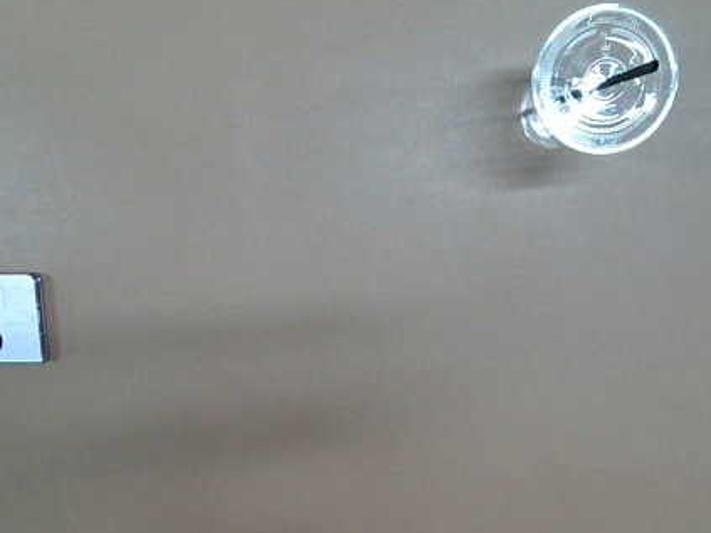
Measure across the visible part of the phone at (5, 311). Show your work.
True span ~ 8.4 cm
Edges: (5, 274), (5, 362)
Span in the image = 362 - 274 = 88 px
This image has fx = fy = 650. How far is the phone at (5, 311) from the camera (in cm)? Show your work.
Depth = focal length * true span / span in the image = 650 * 8.4 / 88 = 62.0 cm
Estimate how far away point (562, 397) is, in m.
0.623
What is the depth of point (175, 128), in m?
0.588
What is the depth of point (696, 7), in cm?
55.3
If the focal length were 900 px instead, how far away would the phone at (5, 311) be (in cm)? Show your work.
Depth = focal length * true span / span in the image = 900 * 8.4 / 88 = 85.9 cm
